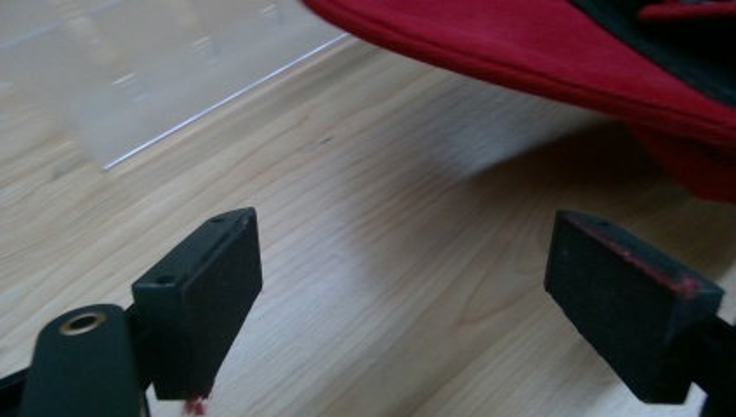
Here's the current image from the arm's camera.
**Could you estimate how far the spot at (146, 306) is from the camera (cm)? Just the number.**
6.4

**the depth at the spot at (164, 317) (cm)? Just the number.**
6.4

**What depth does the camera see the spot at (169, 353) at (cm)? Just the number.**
6.6

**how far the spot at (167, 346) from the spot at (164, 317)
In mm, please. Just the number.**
6

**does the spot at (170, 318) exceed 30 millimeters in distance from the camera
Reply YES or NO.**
YES.

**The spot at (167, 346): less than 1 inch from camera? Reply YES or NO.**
NO.

